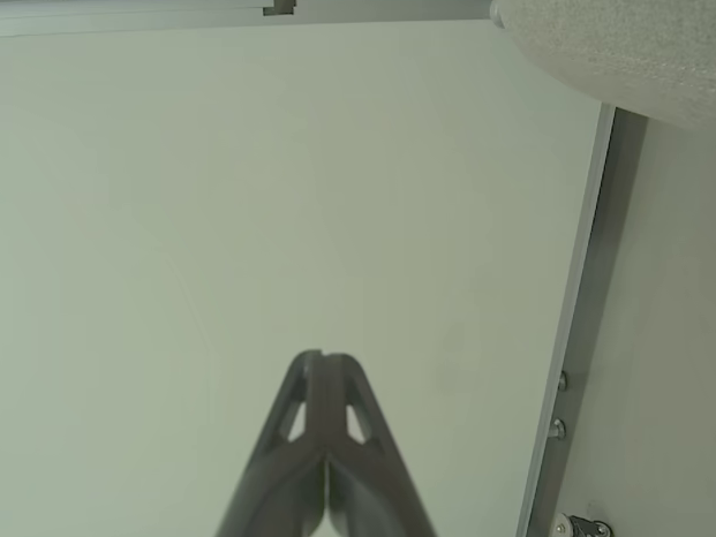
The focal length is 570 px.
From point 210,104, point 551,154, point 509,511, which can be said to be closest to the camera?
point 210,104

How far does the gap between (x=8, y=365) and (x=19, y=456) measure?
174mm

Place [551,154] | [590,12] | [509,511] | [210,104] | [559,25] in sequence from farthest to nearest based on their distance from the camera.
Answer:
[509,511], [551,154], [210,104], [559,25], [590,12]

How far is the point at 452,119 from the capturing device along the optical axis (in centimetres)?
74.7

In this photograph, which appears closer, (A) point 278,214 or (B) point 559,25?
(B) point 559,25

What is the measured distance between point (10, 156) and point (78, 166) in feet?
0.27

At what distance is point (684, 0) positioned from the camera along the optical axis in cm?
23.9

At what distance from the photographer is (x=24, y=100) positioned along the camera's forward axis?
2.174ft

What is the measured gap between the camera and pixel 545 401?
3.109 feet

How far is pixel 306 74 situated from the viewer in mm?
703

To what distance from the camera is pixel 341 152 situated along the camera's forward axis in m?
0.74

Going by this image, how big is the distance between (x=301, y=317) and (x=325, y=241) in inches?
4.80

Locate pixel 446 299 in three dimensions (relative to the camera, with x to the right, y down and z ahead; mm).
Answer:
(129, 47, 847)

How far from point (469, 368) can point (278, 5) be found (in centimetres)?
57.9

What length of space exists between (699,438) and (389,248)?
454mm

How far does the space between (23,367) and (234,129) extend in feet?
1.54

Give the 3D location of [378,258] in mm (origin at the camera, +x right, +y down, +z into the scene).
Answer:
(28, -12, 809)

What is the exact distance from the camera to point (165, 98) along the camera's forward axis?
68.9 centimetres

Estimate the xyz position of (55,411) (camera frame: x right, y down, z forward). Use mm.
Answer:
(-466, 221, 821)

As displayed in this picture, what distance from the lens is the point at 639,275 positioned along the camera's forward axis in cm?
83.1

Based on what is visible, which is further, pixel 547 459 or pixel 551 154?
pixel 547 459

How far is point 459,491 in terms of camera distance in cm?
100.2

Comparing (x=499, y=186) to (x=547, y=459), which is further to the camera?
(x=547, y=459)
